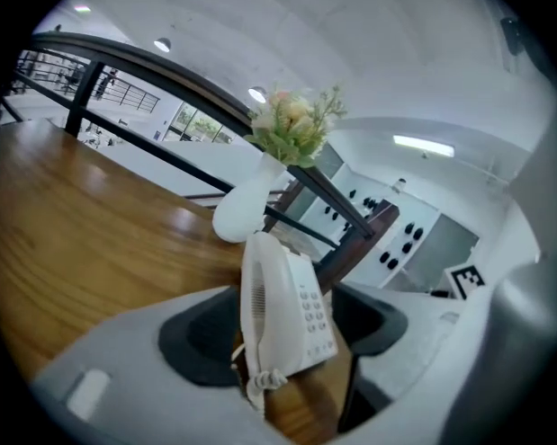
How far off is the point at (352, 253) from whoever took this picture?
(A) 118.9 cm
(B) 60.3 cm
(A)
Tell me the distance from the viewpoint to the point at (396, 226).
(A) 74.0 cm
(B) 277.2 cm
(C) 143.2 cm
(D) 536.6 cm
(B)
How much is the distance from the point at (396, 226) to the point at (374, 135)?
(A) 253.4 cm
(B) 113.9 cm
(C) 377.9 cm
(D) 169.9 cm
(A)
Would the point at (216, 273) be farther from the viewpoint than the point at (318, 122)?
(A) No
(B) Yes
(B)
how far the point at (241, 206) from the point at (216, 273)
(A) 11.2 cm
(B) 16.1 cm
(B)
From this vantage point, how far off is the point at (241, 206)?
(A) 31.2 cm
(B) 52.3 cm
(A)
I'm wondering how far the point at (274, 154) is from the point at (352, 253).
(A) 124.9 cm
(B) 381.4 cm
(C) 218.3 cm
(A)
